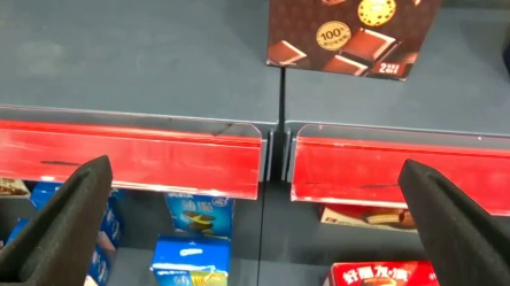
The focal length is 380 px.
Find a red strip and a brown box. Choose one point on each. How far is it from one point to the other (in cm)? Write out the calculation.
Red strip: pixel (72, 153), depth: about 23.9 cm
Brown box: pixel (354, 21), depth: about 21.5 cm
Gap in the image plane: about 18.8 cm
Depth gap = 23.9 - 21.5 = 2.4 cm
Distance = sqrt(gap in the image plane^2 + depth gap^2) = sqrt(18.8^2 + 2.4^2) = 19.0 cm
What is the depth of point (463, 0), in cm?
29.3
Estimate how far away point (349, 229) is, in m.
0.625
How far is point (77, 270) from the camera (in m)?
0.096
